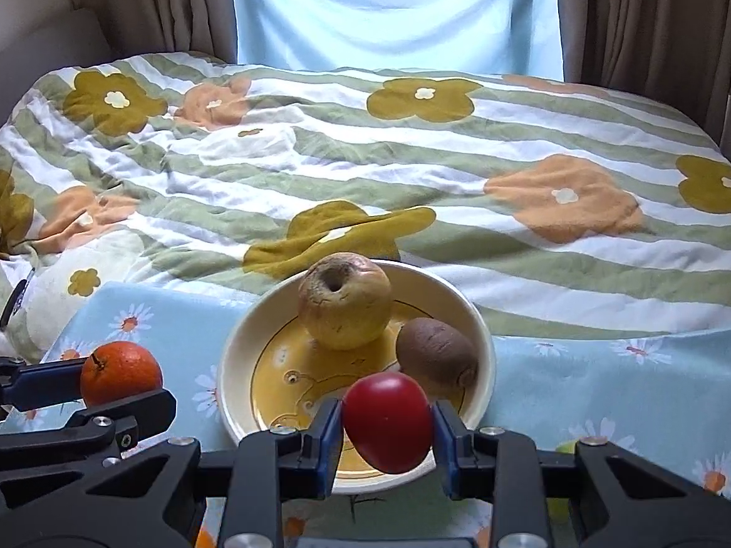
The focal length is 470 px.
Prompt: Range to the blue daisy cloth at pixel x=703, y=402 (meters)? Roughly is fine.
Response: Roughly 0.30 meters.

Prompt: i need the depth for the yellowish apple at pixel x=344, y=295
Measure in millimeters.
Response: Around 324 millimeters.

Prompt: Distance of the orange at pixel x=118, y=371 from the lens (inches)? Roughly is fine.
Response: Roughly 6 inches from the viewpoint.

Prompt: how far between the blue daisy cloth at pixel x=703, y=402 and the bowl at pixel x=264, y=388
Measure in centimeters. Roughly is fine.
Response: Estimated: 35 centimeters.

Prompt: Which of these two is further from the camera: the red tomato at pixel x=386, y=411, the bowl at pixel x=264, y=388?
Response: That would be the bowl.

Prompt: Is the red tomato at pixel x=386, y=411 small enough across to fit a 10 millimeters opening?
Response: No

